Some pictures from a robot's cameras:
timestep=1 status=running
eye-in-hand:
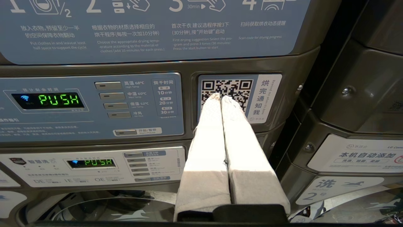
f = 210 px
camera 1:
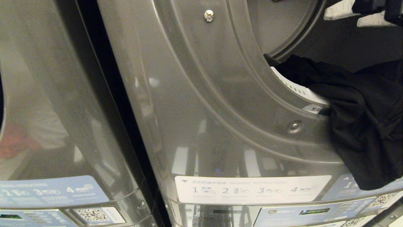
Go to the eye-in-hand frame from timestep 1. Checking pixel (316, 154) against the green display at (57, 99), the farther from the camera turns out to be pixel (316, 154).
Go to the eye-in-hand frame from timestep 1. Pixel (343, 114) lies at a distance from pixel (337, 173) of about 170 millimeters.
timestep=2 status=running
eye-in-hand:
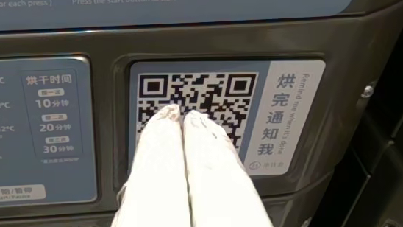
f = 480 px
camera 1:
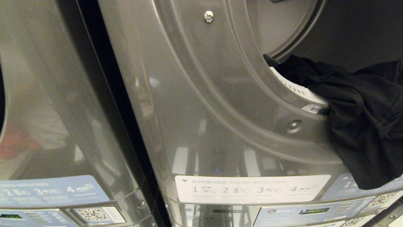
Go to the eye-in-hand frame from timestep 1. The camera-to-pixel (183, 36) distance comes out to 196 millimeters.
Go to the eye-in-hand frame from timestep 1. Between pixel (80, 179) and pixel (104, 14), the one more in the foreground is pixel (104, 14).
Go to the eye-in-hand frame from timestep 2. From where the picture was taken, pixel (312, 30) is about 244 millimeters away.
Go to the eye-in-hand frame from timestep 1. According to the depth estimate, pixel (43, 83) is 217 millimeters from the camera.
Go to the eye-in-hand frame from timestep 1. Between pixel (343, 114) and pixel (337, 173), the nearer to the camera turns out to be pixel (343, 114).
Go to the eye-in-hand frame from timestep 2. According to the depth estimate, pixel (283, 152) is 298 millimeters from the camera.
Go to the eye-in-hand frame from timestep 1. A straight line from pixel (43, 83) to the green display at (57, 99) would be 23 millimeters long.
